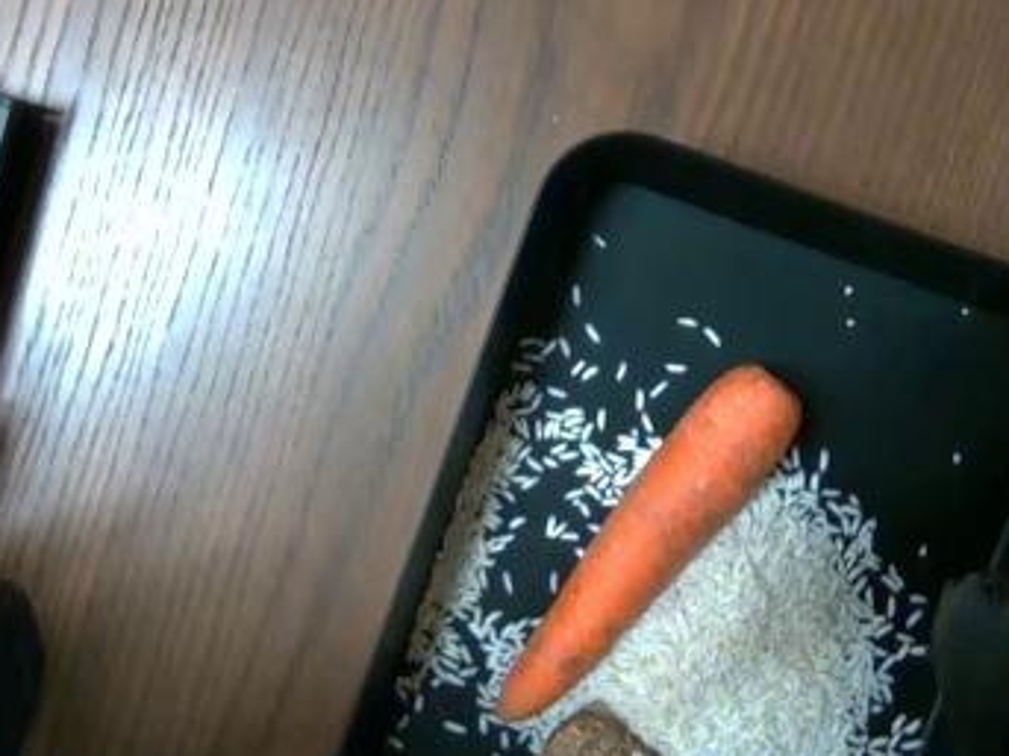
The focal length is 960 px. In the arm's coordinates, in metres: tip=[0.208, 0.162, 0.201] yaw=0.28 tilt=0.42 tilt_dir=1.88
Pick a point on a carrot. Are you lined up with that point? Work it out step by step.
Carrot: at (713, 463)
Spot straight below the gripper: (494, 377)
Offset right in the picture ≈ 0.063 m
Offset up in the picture ≈ -0.022 m
Picture right, in the arm's axes = (cos(yaw), sin(yaw)) = (cos(0.28), sin(0.28)) = (0.961, 0.276)
Picture up, in the arm's axes = (-sin(yaw), cos(yaw)) = (-0.276, 0.961)
Move = offset right × picture right + offset up × picture up = 0.063 × (0.961, 0.276) + (-0.022) × (-0.276, 0.961) = (0.067, -0.004) m
New position = tip + move = (0.208, 0.162) + (0.067, -0.004) = (0.275, 0.158) m
Distance to move = √(0.067² + (-0.004)²) = 0.067 m
Lined up (within 0.02 m)? 0.067 ≥ 0.02, so no
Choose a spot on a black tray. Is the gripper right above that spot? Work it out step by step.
Black tray: at (989, 366)
Spot straight below the gripper: (494, 377)
Offset right in the picture ≈ 0.155 m
Offset up in the picture ≈ 0.004 m
Picture right, in the arm's axes = (cos(yaw), sin(yaw)) = (cos(0.28), sin(0.28)) = (0.961, 0.276)
Picture up, in the arm's axes = (-sin(yaw), cos(yaw)) = (-0.276, 0.961)
Move = offset right × picture right + offset up × picture up = 0.155 × (0.961, 0.276) + 0.004 × (-0.276, 0.961) = (0.148, 0.047) m
New position = tip + move = (0.208, 0.162) + (0.148, 0.047) = (0.356, 0.209) m
Distance to move = √(0.148² + 0.047²) = 0.155 m
Lined up (within 0.02 m)? 0.155 ≥ 0.02, so no
